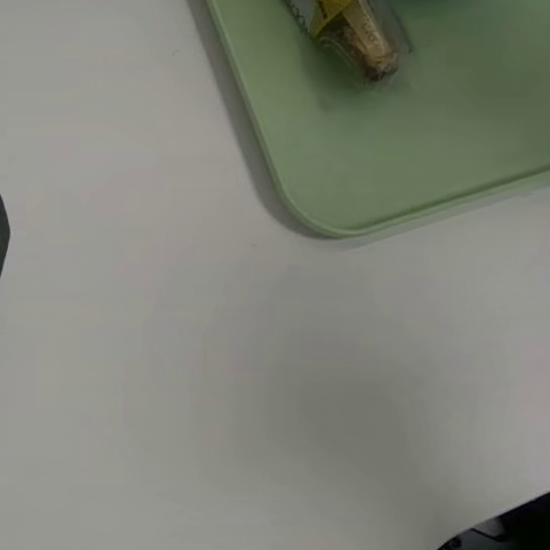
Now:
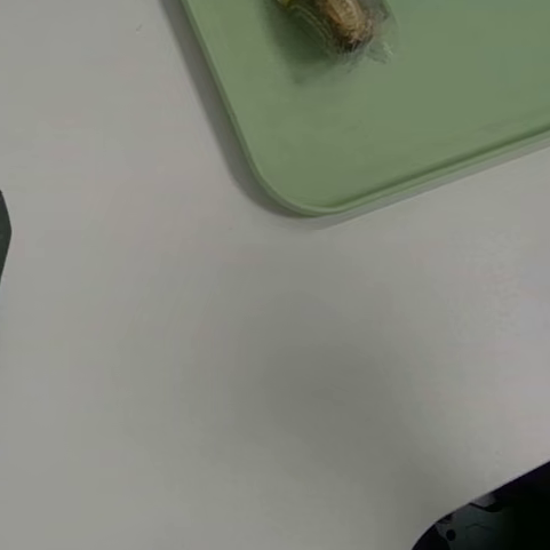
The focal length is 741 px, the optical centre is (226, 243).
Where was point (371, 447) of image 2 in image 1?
[385, 464]
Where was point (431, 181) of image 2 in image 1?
[450, 209]
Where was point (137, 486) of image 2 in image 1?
[156, 490]
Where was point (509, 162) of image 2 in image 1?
[526, 195]
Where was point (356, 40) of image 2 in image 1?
[382, 71]
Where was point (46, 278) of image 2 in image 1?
[77, 285]
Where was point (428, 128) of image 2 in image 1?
[448, 158]
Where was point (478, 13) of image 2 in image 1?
[499, 51]
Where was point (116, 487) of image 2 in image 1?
[135, 490]
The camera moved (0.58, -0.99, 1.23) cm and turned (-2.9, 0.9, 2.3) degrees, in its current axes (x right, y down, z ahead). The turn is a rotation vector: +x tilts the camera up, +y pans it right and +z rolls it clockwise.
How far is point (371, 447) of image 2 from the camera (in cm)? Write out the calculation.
In image 1: (385, 464)
Lens distortion: small
Without the rotation = (385, 464) rotated by (2.9, -0.9, -2.3) degrees = (379, 417)
Disparity in y = 417 − 447 = -30 px
Pixels from centre = 417 − 243 = 174 px
Depth = (focal length × move down − pixels from centre × move ahead) / disparity = (741 × (-0.99) − 174 × 1.23) / (-30) = (-733.59 − 214.02) / (-30) = -947.61 / (-30) = 31.6 cm
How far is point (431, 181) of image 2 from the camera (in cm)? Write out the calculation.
In image 1: (450, 209)
Lens distortion: small
Without the rotation = (450, 209) rotated by (2.9, -0.9, -2.3) degrees = (436, 163)
Disparity in y = 163 − 181 = -18 px
Pixels from centre = 163 − 243 = -80 px
Depth = (focal length × move down − pixels from centre × move ahead) / disparity = (741 × (-0.99) − (-80) × 1.23) / (-18) = (-733.59 − (-98.4)) / (-18) = -635.19 / (-18) = 35.3 cm
